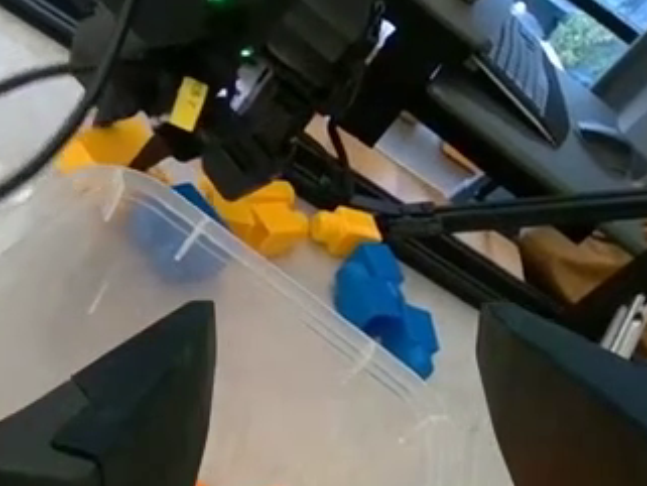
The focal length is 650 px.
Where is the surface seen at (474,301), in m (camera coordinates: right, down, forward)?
(0.146, 0.057, 0.656)

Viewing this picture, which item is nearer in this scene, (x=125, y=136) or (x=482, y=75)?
(x=125, y=136)

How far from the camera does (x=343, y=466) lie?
16.59 inches

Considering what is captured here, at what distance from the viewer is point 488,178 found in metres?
0.892

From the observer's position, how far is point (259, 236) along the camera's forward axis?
1.640 ft

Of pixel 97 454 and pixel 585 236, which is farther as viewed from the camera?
pixel 585 236

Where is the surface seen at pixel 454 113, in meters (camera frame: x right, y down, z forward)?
(0.169, -0.170, 0.867)

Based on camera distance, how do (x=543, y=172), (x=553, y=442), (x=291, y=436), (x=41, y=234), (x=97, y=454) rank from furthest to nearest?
(x=543, y=172), (x=291, y=436), (x=41, y=234), (x=553, y=442), (x=97, y=454)

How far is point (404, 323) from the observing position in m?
0.523

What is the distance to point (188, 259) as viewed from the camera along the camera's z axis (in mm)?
279

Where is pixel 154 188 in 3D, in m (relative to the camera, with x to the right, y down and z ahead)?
(-0.070, -0.022, 0.264)

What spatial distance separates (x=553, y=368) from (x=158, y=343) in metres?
0.050

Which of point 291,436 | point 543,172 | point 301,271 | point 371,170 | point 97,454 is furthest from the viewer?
point 543,172

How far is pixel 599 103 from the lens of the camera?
1.253 metres

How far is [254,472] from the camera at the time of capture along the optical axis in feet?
1.246

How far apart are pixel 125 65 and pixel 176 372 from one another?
0.953 feet

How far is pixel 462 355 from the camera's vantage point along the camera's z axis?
1.925ft

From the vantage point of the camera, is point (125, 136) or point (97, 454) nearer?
point (97, 454)

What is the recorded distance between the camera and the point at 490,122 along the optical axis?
88.9 cm

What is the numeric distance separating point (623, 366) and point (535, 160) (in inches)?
33.17

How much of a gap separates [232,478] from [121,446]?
324mm

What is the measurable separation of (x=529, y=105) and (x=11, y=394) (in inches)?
32.84
